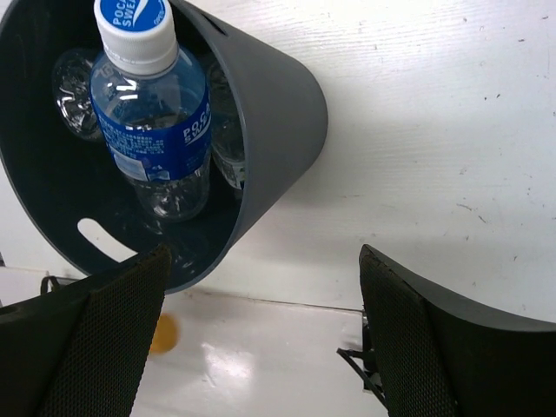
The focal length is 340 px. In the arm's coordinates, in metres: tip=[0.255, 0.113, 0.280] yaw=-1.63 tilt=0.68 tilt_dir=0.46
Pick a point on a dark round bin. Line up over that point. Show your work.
Dark round bin: at (66, 180)
Where the gripper would land: (362, 162)
Error right in the picture ≈ -0.206 m
Error up in the picture ≈ 0.002 m
Picture right, in the arm's axes = (cos(yaw), sin(yaw)) = (cos(-1.63), sin(-1.63)) = (-0.059, -0.998)
Picture up, in the arm's axes = (-sin(yaw), cos(yaw)) = (0.998, -0.059)
Move = error right × picture right + error up × picture up = -0.206 × (-0.059, -0.998) + 0.002 × (0.998, -0.059) = (0.014, 0.205) m
New position = tip + move = (0.255, 0.113) + (0.014, 0.205) = (0.269, 0.318) m
Length of the move = √(0.014² + 0.205²) = 0.205 m
Already lined up (within 0.02 m)? 0.205 ≥ 0.02, so no
